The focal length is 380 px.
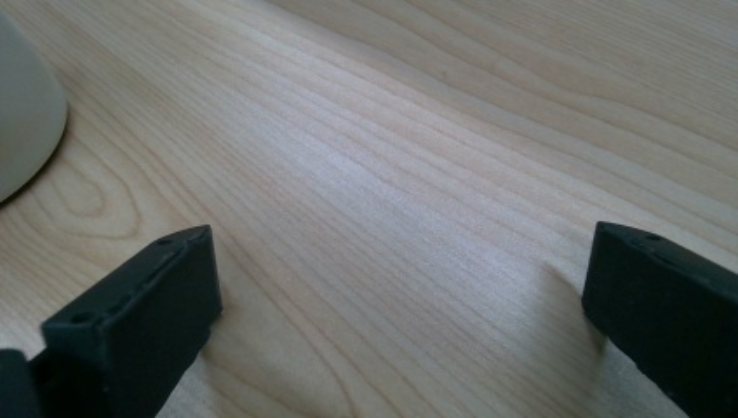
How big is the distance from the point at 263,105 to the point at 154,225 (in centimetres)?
5.1

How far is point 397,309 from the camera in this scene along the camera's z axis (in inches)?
3.79

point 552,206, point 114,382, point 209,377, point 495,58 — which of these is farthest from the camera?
point 495,58

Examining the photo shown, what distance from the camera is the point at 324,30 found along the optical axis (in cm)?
14.3

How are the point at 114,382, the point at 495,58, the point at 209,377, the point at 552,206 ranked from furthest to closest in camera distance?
1. the point at 495,58
2. the point at 552,206
3. the point at 209,377
4. the point at 114,382

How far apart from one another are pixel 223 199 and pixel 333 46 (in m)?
0.071

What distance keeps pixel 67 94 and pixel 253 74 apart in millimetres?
63

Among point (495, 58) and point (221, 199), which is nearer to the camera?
point (221, 199)

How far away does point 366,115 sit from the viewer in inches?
4.90

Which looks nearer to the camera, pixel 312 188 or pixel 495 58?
pixel 312 188

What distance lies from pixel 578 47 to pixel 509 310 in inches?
4.17

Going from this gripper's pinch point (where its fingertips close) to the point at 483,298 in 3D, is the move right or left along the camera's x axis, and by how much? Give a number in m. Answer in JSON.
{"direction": "right", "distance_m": 0.021}

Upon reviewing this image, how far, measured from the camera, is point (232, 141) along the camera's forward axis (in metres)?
0.120

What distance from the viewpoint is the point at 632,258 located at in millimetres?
72

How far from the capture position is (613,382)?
0.089 m

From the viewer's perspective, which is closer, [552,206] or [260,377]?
[260,377]

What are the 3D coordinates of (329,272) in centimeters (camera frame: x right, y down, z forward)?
(-1.0, 1.7, 10.1)

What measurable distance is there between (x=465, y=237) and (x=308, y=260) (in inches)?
1.72

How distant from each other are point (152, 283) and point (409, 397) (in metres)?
0.061

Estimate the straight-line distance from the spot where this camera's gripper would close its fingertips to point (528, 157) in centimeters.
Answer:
4.8

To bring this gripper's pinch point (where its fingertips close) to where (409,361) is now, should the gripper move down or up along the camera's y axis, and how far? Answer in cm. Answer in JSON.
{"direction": "down", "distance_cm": 2.8}

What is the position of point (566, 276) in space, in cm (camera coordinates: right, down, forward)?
(5.3, 1.8, 10.1)

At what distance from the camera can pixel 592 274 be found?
83 millimetres

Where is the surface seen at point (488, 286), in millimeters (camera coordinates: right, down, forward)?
(32, 20, 99)

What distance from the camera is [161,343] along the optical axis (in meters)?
0.063

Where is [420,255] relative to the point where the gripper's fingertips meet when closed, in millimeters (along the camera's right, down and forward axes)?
(5, 4, -9)

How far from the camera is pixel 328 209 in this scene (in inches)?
4.29
